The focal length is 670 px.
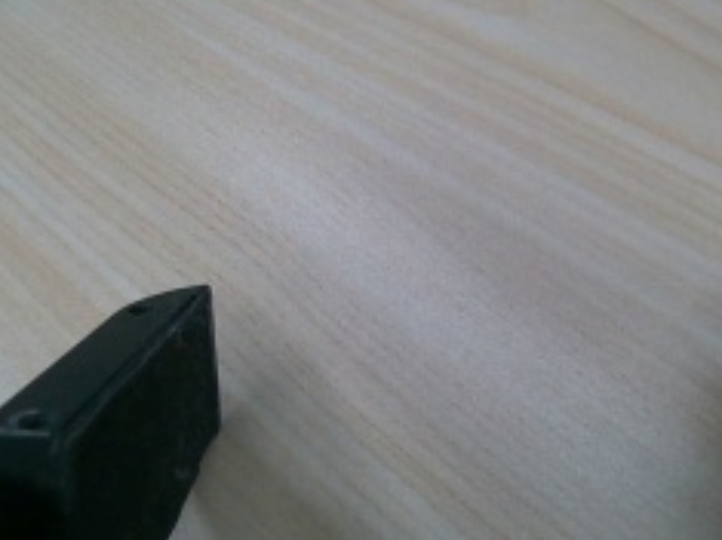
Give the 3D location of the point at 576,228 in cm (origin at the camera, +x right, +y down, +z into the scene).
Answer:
(3.8, -0.7, 11.6)

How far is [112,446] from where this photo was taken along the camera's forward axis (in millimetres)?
65

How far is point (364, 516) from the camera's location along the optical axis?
96mm

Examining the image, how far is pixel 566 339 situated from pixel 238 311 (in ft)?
0.178

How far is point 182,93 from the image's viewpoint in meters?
0.138

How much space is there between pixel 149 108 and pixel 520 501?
0.101 m

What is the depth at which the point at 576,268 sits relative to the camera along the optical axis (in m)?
0.112

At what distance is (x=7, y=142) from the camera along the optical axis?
13.4 cm

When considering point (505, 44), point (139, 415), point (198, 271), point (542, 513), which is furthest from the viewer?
point (505, 44)

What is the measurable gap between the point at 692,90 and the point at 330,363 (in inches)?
3.58

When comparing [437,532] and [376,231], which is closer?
[437,532]

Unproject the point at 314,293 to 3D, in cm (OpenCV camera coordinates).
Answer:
(-0.7, 0.4, 11.4)

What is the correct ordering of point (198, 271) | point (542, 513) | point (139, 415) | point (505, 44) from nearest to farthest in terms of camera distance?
point (139, 415) → point (542, 513) → point (198, 271) → point (505, 44)

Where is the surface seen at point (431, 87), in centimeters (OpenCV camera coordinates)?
(1.5, -3.7, 13.4)

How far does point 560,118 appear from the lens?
0.420 ft

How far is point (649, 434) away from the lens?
0.320 ft

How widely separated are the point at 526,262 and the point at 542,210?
11mm

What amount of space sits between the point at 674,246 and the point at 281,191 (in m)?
0.071

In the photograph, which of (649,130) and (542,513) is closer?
(542,513)

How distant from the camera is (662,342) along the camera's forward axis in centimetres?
10.4

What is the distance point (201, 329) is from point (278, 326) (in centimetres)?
2.8

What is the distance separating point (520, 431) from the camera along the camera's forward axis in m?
0.100
